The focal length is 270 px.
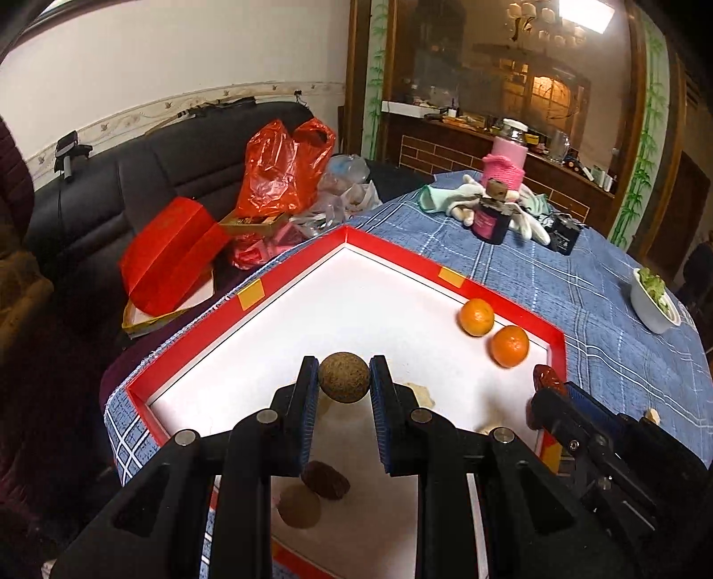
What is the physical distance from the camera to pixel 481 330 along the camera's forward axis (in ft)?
0.59

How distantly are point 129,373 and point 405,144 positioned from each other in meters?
1.21

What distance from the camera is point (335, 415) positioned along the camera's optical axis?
0.14 metres

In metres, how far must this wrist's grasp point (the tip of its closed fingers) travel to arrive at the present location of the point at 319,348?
0.05

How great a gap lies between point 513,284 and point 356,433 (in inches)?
8.63

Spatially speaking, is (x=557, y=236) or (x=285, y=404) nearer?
(x=285, y=404)

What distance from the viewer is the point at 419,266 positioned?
22.9 centimetres

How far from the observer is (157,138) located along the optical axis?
23.01 inches

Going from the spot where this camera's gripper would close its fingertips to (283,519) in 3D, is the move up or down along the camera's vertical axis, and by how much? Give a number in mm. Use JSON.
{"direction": "down", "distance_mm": 64}

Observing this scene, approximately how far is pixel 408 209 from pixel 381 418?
305 millimetres

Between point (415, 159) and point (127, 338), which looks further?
point (415, 159)

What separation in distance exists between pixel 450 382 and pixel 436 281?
0.09 m

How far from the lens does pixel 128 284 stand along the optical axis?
459mm

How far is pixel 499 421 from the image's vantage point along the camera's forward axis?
0.14m

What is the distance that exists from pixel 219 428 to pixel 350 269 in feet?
0.53

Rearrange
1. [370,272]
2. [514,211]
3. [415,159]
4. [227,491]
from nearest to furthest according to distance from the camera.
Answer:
[227,491] → [370,272] → [514,211] → [415,159]

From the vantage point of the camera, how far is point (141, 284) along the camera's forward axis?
45.0 cm

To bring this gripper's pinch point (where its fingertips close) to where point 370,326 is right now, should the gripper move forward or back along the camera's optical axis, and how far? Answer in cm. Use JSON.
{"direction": "forward", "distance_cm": 6.1}

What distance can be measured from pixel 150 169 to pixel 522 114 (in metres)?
1.45

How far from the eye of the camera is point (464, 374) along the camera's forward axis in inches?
6.58

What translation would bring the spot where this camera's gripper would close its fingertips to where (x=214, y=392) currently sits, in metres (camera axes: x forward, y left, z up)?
(0.011, 0.076, -0.024)

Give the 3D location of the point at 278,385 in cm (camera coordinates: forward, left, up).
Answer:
(15.1, 3.8, -5.4)

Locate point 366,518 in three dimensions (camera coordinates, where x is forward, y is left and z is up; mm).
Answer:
(99, -11, -109)

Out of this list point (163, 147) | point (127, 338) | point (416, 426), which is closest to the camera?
point (416, 426)

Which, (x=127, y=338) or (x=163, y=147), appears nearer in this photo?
(x=127, y=338)

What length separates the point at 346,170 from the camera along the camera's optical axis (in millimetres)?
856

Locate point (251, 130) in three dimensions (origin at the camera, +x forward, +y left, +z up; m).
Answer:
(0.818, 0.331, 0.578)
